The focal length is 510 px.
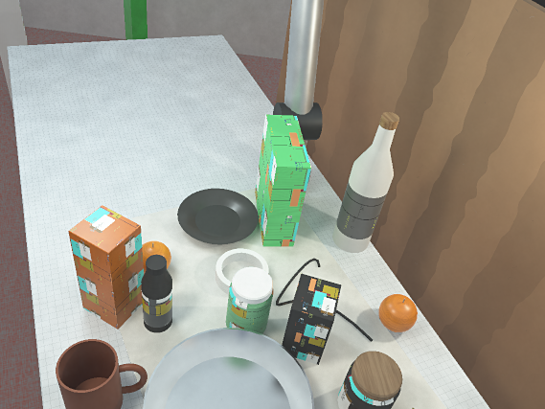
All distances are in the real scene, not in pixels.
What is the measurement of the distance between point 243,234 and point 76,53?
33.49 inches

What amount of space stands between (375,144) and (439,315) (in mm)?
601

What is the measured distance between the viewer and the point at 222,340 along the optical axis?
818 millimetres

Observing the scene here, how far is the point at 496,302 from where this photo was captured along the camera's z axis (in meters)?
1.098

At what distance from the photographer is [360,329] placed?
2.938 ft

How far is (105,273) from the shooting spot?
754 mm

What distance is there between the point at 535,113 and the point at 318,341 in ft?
1.864

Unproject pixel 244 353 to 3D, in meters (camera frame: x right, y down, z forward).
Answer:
(-0.044, 0.239, 0.825)

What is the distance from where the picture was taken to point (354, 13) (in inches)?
54.74

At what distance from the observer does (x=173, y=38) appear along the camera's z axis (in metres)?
1.627

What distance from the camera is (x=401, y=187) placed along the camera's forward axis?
1335 millimetres

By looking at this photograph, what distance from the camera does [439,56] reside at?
3.686 feet

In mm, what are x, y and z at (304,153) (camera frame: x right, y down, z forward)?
(57, -91, 915)

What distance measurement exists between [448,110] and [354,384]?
66.8cm

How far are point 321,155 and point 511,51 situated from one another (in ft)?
2.722

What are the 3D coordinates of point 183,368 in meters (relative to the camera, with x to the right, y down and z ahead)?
(-0.136, 0.251, 0.793)

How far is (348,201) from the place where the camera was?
3.181 ft
